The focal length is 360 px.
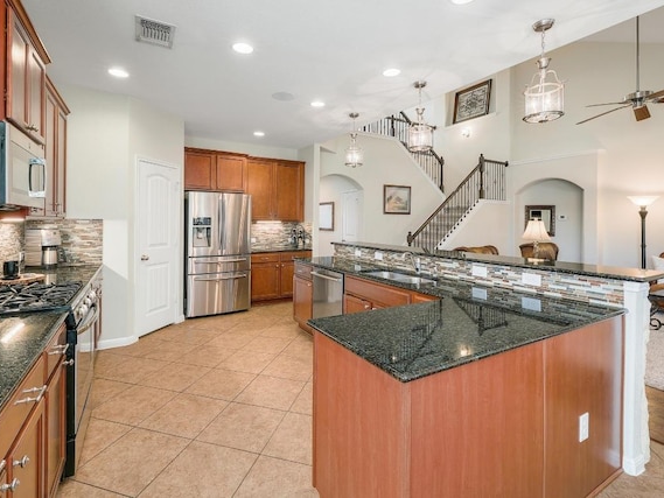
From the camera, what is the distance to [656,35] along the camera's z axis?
613cm

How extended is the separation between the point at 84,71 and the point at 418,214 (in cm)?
683

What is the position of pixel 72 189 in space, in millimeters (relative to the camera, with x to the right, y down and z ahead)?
(-2701, -620, 3698)

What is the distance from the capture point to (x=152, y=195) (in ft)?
14.2

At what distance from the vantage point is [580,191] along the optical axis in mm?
7696

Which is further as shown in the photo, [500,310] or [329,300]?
[329,300]

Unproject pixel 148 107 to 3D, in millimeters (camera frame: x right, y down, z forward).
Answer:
(-2147, -1652, 4187)

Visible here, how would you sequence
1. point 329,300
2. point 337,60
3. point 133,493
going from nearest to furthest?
point 133,493 → point 337,60 → point 329,300

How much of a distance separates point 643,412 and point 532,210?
698 centimetres

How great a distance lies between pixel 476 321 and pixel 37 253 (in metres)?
3.95

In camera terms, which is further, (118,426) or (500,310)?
(118,426)

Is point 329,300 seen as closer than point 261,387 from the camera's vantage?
No

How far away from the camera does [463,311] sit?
203cm

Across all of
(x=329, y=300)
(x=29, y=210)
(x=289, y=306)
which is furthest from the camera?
(x=289, y=306)

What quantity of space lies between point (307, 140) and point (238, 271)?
242 centimetres

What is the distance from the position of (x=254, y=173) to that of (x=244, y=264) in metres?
1.62

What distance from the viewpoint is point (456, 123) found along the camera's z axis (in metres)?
9.47

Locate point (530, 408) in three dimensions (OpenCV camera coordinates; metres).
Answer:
(0.83, 0.67, 1.56)

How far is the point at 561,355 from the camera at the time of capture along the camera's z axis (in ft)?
5.60

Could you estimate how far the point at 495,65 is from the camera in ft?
10.3

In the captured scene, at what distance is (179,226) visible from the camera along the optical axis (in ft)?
15.7

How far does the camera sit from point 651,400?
2949 millimetres

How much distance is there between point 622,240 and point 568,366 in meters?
6.64
